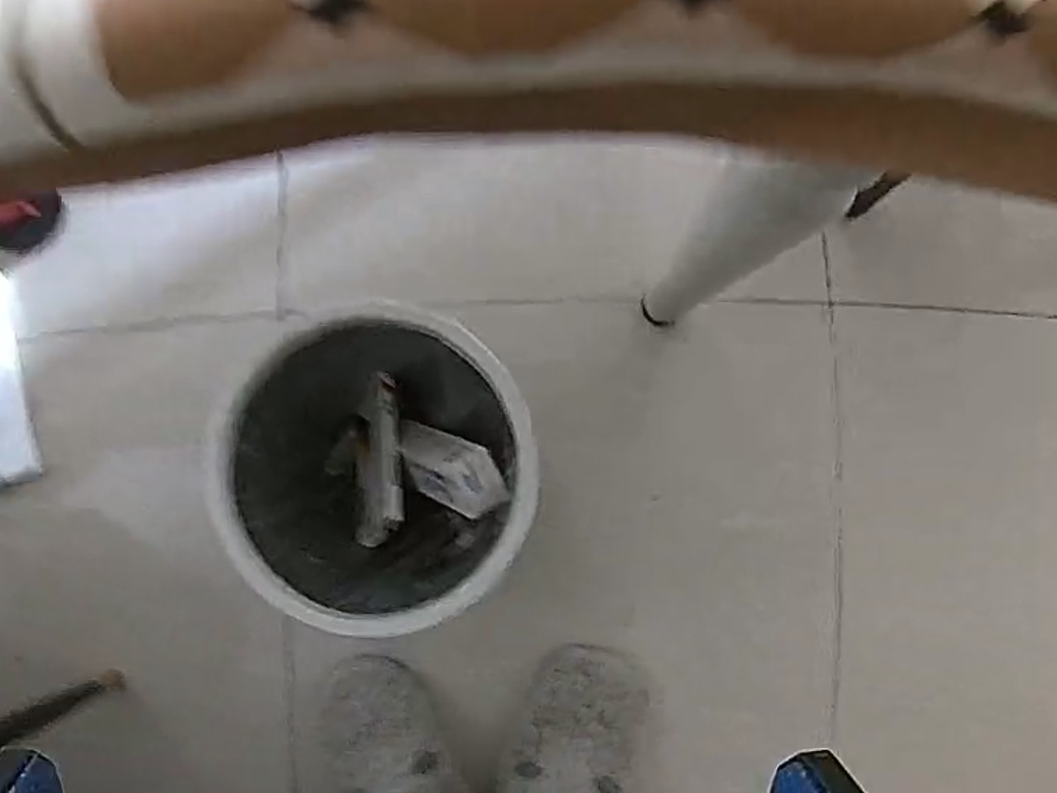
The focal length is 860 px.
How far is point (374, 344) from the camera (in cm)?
69.2
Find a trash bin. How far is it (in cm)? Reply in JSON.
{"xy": [283, 488], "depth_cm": 74.0}
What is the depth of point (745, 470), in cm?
85.0
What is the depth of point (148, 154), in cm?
21.3
